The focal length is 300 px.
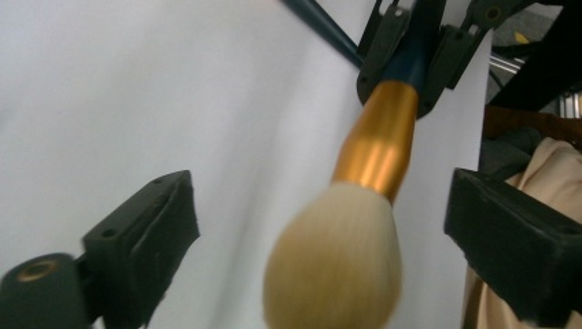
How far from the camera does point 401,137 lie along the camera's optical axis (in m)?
0.10

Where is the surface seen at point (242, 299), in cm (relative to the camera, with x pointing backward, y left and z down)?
(-16.2, 2.7, 7.4)

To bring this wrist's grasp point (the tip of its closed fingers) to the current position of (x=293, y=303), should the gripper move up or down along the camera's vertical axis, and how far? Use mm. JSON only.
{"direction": "down", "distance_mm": 30}

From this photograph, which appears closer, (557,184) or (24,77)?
(24,77)

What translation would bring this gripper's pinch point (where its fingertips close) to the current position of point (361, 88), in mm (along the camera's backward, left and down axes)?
(-17, -21, -41)

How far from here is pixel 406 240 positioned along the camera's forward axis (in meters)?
0.19

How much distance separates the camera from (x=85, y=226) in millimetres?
161

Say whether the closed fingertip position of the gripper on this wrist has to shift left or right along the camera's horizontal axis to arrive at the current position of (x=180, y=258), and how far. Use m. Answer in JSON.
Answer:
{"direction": "left", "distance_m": 0.041}

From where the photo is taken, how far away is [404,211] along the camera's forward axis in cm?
19.6

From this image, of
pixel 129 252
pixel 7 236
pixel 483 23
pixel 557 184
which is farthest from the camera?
pixel 557 184

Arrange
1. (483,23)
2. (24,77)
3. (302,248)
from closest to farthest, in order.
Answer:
(302,248)
(483,23)
(24,77)

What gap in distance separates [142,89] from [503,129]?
0.45 metres

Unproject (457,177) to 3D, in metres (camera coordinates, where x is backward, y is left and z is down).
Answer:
(-0.089, -0.050, 0.004)

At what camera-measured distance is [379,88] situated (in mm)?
114

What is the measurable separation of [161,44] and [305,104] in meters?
0.11

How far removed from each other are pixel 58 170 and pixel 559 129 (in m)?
0.49

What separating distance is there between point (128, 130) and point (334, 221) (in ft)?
0.50

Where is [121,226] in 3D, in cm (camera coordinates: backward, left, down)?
(-6.3, 3.6, 1.3)

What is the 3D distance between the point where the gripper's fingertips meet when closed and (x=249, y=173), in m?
0.08

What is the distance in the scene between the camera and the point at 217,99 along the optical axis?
0.655ft

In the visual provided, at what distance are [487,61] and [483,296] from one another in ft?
0.66

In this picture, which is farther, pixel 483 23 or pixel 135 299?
pixel 483 23

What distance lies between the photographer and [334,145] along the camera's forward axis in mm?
203

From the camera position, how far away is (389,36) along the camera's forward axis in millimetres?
115

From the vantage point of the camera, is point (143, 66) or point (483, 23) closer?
point (483, 23)

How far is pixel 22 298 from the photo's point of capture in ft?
0.17

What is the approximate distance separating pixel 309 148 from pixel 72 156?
0.468 ft
